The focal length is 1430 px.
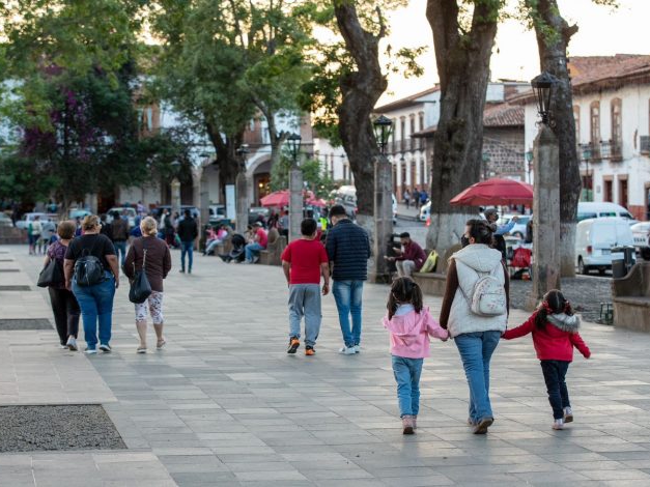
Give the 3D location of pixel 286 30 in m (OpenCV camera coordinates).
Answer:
(-1.29, -7.14, 47.95)

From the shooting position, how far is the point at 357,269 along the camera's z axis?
15211 millimetres

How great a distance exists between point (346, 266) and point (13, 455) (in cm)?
695

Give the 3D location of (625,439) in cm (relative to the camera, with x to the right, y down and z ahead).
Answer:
(199, 130, 951)

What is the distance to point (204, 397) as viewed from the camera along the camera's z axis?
38.2 ft

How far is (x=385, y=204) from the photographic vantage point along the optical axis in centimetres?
2940

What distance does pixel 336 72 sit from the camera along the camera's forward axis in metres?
33.6

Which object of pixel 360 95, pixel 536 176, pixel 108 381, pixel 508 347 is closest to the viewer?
pixel 108 381

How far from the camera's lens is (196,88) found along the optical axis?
175 ft

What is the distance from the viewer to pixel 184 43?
5298 cm

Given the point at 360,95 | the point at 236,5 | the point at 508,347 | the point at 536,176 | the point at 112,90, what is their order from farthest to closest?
the point at 112,90 → the point at 236,5 → the point at 360,95 → the point at 536,176 → the point at 508,347

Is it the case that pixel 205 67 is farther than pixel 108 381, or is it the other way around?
pixel 205 67

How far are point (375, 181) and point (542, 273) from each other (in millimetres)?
9443

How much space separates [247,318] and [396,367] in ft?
33.4

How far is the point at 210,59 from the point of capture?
51.9 m

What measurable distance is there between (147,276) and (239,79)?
36887 mm

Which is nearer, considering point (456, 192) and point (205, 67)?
point (456, 192)

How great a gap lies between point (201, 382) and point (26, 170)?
5637cm

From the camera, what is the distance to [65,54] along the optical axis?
3615 cm

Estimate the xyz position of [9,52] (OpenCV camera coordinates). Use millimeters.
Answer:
(-7983, -4846, 36125)

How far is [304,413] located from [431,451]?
1814 mm

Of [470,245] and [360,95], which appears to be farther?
[360,95]

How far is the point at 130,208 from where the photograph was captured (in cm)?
6592
